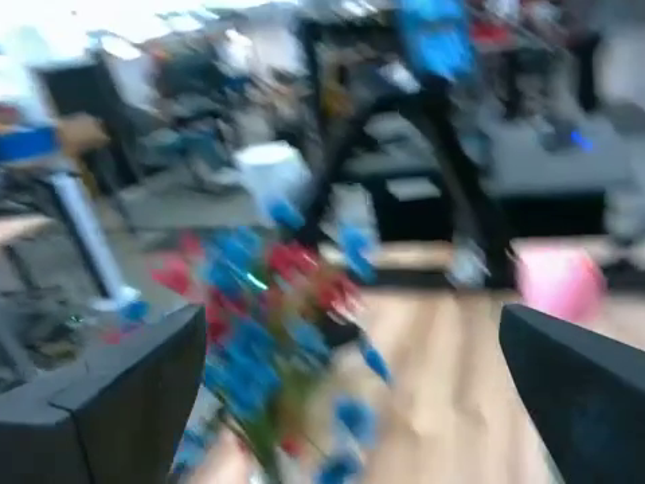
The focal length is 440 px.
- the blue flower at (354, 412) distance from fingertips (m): 0.206
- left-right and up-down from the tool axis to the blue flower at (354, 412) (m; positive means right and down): 0.014, 0.150
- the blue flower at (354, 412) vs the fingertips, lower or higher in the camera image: lower
